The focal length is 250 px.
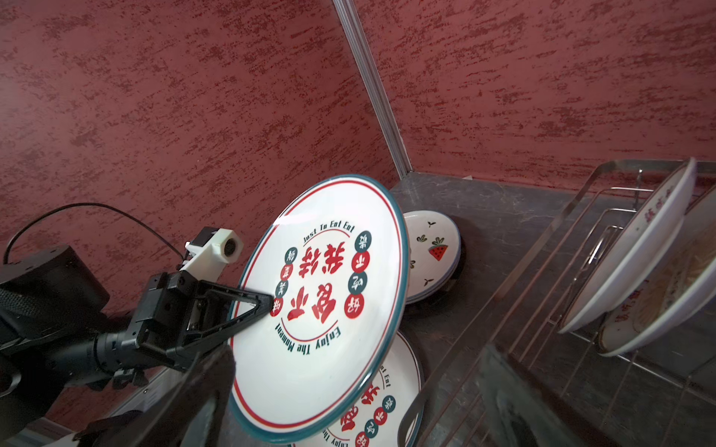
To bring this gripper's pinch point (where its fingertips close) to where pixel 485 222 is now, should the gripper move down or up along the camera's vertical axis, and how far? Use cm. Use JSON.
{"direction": "up", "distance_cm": 4.5}

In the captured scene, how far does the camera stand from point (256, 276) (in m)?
0.275

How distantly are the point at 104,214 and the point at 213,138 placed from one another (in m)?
0.249

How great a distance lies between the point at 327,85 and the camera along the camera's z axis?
0.658 metres

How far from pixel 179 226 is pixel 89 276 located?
1.160ft

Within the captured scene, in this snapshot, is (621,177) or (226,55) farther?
(226,55)

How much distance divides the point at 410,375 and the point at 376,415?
0.062m

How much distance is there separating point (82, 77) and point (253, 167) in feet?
1.018

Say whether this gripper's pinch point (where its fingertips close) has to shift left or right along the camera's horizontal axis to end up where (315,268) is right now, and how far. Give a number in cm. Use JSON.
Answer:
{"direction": "left", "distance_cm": 3.5}

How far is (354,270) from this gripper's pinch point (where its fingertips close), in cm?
10.2

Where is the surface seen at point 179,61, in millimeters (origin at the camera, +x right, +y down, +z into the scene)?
(-346, -292, 498)

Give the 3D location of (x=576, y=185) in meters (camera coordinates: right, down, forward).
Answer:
(0.415, -0.058, 0.466)

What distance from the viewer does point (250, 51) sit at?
21.83 inches

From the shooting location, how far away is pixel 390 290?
15.6 centimetres

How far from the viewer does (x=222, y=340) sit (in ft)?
0.744

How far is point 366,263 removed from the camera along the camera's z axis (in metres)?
0.189

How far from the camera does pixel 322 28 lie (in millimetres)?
619

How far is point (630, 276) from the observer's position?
181mm

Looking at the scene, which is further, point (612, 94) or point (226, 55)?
point (226, 55)

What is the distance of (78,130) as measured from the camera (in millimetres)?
449

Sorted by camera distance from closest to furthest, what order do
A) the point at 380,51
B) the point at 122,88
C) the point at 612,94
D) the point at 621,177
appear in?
the point at 612,94 < the point at 621,177 < the point at 122,88 < the point at 380,51

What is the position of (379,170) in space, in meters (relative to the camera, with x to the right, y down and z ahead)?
(0.083, -0.144, 0.803)

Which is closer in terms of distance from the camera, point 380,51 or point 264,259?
point 264,259

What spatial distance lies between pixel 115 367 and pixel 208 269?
0.351 ft

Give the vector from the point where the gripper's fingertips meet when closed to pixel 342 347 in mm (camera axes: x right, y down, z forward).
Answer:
(-8, 31, 77)

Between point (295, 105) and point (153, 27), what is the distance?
0.290m

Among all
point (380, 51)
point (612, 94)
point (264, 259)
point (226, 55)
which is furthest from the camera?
point (380, 51)
